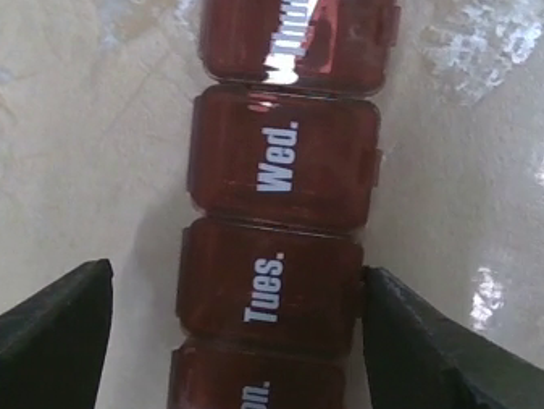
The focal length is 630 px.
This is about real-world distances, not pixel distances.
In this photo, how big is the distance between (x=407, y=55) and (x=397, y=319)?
6.5 cm

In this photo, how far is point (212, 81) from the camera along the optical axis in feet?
0.506

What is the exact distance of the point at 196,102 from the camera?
0.443 ft

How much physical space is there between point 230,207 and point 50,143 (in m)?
0.060

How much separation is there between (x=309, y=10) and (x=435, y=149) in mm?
46

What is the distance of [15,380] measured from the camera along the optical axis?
93 millimetres

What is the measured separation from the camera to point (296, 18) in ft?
0.413

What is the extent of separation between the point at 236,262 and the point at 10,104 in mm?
78

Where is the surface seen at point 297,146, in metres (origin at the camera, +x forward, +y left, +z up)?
(0.130, -0.005, 0.012)

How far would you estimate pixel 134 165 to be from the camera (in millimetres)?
161

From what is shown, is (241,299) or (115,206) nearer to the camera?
(241,299)

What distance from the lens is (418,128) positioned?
0.485 ft

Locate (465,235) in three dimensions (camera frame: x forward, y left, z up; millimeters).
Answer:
(150, -46, -7)

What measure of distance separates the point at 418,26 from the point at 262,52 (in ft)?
0.134

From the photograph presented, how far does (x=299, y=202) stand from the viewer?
132 millimetres

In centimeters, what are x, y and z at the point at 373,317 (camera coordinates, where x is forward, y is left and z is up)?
(13.4, -2.1, -2.4)

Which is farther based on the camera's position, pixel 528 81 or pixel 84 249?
pixel 84 249

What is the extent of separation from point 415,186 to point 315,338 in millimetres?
43

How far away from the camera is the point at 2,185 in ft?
0.553

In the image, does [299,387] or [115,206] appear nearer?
[299,387]

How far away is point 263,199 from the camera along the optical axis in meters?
0.133
